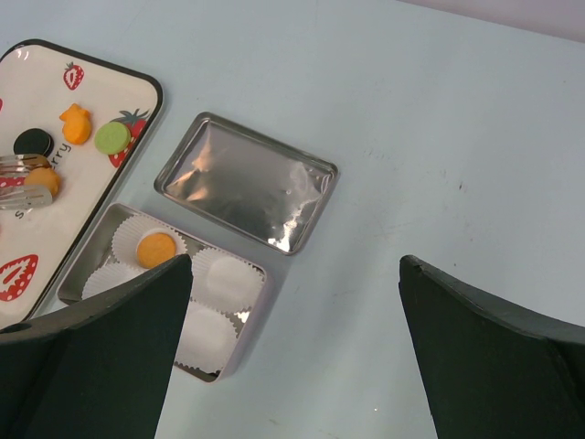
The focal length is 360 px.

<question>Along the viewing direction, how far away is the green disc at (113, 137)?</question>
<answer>444 mm</answer>
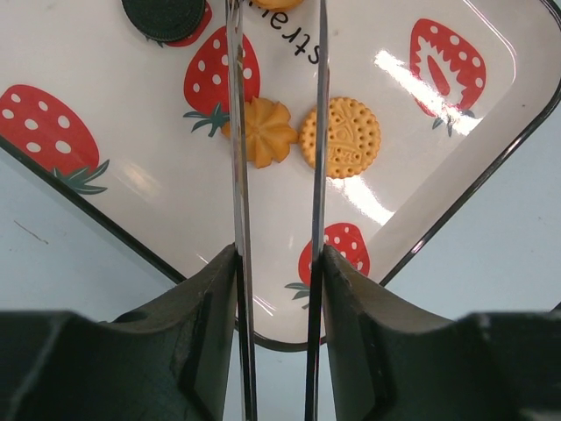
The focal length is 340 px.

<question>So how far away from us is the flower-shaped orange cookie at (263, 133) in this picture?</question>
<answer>201 mm</answer>
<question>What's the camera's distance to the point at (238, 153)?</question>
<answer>206 mm</answer>
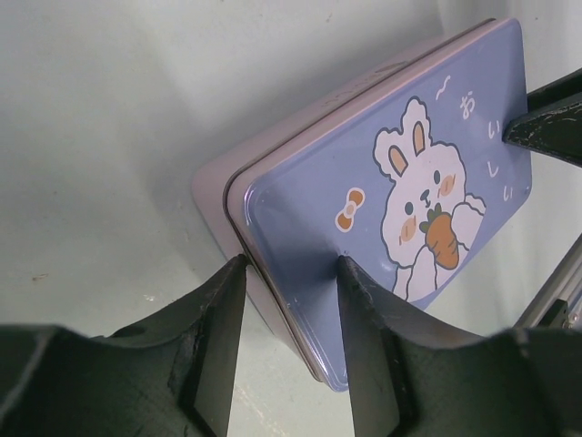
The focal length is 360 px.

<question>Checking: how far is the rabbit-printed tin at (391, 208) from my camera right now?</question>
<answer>159 mm</answer>
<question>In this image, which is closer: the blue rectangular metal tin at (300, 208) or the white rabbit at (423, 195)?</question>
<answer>the blue rectangular metal tin</answer>
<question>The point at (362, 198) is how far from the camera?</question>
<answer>148 mm</answer>
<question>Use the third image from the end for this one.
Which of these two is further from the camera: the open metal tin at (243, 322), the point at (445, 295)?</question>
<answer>the open metal tin at (243, 322)</answer>
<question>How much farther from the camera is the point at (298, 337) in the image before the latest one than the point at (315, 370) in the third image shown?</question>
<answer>77 mm</answer>
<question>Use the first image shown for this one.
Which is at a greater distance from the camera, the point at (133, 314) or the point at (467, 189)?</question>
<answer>the point at (467, 189)</answer>
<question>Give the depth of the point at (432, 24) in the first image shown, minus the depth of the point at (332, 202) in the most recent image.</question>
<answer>323 mm</answer>
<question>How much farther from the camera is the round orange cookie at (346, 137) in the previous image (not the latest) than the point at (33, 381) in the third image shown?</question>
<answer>169 mm</answer>
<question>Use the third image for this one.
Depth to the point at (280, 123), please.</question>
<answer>171 mm</answer>
